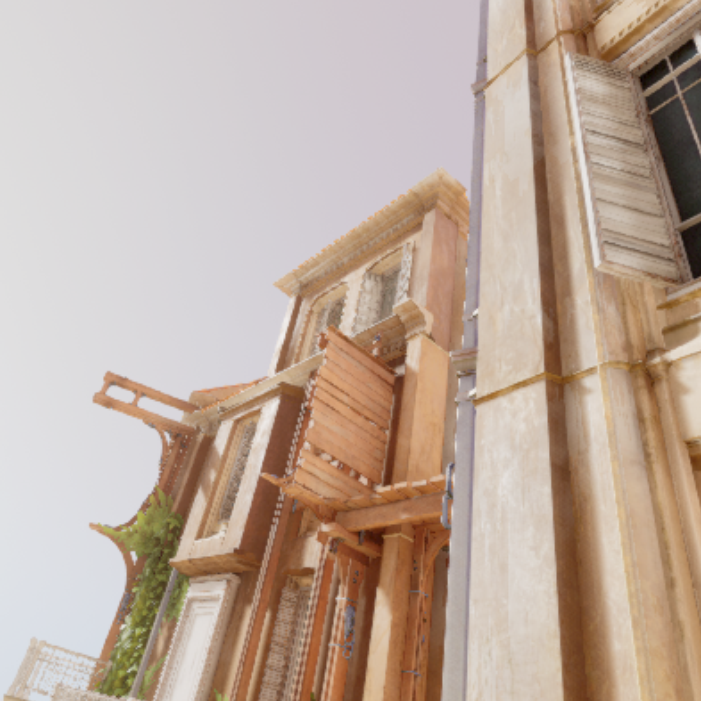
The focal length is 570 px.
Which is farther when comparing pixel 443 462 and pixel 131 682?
pixel 131 682

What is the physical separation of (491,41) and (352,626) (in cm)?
811

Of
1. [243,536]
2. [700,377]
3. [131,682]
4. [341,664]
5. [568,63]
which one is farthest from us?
[131,682]

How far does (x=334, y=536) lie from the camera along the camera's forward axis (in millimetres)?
8994

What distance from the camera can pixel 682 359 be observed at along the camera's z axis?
3090mm

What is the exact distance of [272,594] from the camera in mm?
10865

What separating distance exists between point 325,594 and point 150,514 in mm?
7514

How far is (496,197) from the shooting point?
15.5 feet

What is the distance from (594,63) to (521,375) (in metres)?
3.10

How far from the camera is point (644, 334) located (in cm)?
330

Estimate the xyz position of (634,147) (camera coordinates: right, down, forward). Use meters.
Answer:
(2.01, -1.48, 4.28)

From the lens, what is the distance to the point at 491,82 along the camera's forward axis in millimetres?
5909

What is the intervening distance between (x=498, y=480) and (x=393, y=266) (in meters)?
11.5

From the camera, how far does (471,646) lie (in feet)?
9.53

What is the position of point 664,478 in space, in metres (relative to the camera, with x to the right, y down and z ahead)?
(1.42, 0.58, 2.85)

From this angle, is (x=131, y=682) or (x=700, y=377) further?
(x=131, y=682)

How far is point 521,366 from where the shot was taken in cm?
356

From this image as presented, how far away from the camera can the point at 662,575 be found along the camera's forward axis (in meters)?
2.60

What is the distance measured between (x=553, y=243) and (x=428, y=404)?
673 cm

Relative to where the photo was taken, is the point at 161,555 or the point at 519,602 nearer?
the point at 519,602

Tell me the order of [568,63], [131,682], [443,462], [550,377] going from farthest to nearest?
[131,682] → [443,462] → [568,63] → [550,377]

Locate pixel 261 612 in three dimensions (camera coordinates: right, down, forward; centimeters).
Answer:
(-167, 471, 1047)

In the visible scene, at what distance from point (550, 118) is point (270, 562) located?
907 cm
